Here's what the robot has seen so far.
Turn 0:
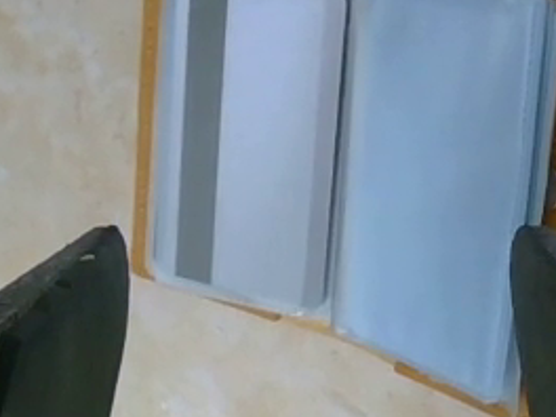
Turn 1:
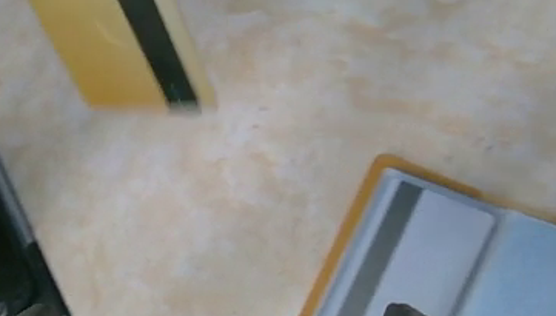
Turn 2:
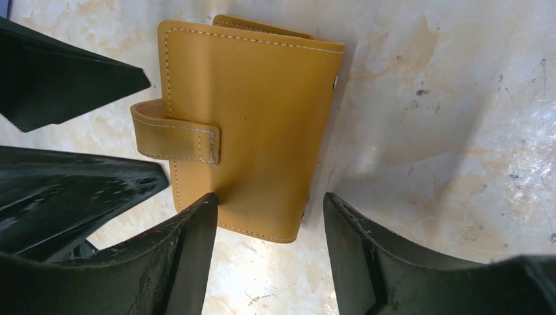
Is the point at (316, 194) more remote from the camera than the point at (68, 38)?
No.
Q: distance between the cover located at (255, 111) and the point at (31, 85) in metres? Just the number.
0.122
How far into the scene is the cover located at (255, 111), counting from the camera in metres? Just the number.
0.124
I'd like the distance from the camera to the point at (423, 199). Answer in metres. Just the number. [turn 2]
0.127
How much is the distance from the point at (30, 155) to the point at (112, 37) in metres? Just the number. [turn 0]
0.057
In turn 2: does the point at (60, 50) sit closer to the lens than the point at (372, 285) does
No.
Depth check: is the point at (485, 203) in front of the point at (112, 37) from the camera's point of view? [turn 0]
Yes.
